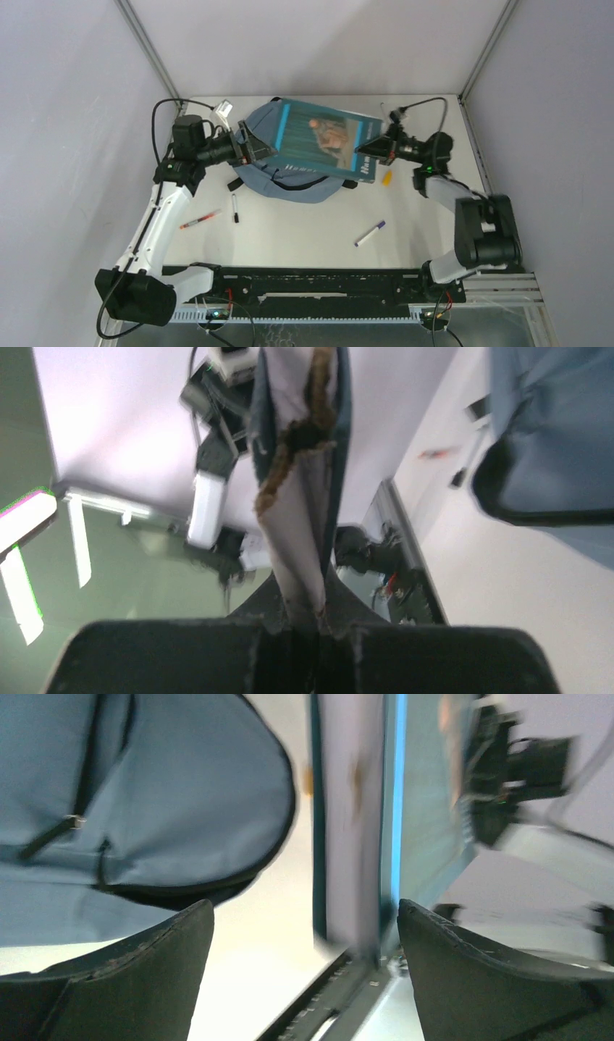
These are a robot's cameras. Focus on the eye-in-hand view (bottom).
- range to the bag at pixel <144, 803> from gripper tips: 25.5cm
